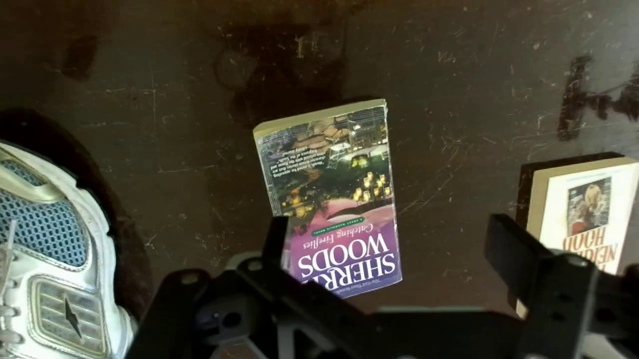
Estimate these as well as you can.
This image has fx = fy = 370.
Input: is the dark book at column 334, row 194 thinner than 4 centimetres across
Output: No
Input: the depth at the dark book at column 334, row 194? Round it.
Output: About 12 inches.
